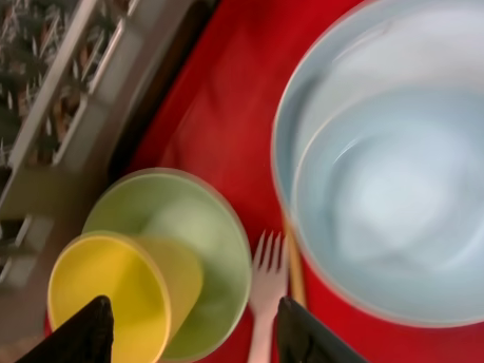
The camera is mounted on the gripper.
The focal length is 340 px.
Input: How much farther forward along the gripper's axis is the white fork than the fingertips, in cm? Round it.
Output: 11cm.
Input: How much farther forward along the gripper's axis is the light green bowl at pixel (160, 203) than the fingertips, in cm? Round it.
Output: 15cm.
Input: How much farther forward along the gripper's axis is the yellow cup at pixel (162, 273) than the fingertips, in cm? Round it.
Output: 7cm.
Input: What lateral correction lines the TCP up with the white fork, in cm? Round it.
Output: Right by 5cm.
Input: For alignment with the yellow cup, would you move the gripper left or right?
Output: Left.
Input: Should the TCP slide left or right to align with the light green bowl?
Output: Left.
